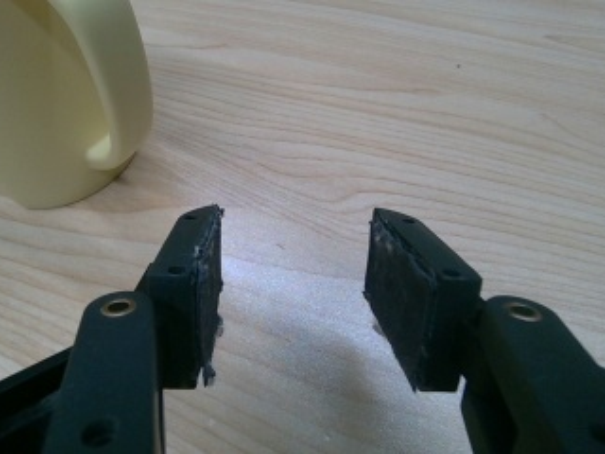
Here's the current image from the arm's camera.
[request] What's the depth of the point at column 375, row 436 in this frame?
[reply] ~4.5 inches.
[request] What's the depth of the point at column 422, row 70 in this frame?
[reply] ~8.1 inches.
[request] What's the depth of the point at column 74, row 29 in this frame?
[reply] ~3.5 inches.
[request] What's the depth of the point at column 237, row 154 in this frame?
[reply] ~6.9 inches.
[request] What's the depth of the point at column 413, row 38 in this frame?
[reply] ~8.7 inches.
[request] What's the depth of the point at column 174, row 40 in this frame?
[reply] ~8.9 inches.
